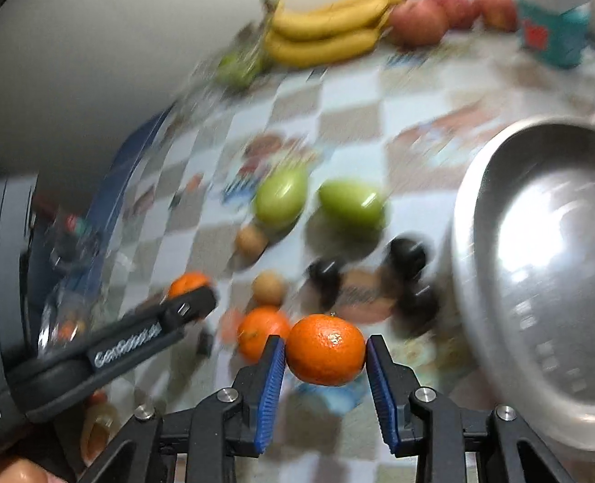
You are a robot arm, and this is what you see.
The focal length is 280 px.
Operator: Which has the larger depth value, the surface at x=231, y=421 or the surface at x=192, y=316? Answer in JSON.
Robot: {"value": "surface at x=192, y=316"}
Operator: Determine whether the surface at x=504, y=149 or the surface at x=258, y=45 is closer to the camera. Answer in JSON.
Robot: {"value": "surface at x=504, y=149"}
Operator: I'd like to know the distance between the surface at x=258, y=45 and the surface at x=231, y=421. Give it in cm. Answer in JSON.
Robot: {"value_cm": 45.2}
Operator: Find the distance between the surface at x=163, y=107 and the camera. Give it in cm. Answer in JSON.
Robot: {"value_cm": 58.6}
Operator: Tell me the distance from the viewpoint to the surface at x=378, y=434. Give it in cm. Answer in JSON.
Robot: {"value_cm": 13.3}
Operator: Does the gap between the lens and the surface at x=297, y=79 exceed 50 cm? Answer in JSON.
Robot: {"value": false}
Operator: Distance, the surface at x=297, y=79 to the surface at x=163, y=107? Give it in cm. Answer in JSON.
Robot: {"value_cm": 43.5}
